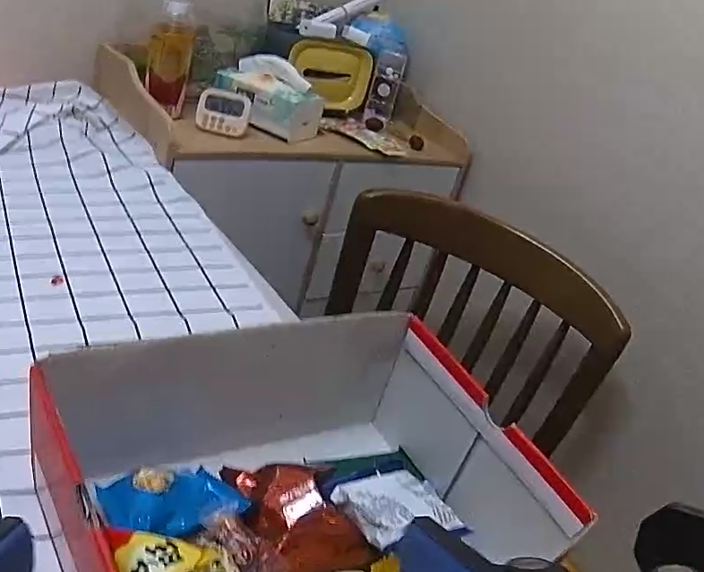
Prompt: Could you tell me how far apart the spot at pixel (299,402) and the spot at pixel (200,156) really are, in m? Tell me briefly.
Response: Roughly 0.527 meters.

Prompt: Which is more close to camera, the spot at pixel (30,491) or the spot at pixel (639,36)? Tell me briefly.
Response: Should be the spot at pixel (30,491).

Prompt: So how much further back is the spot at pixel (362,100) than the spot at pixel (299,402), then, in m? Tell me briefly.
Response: My estimate is 0.739 meters.

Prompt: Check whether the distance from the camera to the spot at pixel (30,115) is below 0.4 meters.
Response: nope

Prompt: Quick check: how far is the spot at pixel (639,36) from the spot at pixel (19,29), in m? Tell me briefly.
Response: 0.990 meters or so.

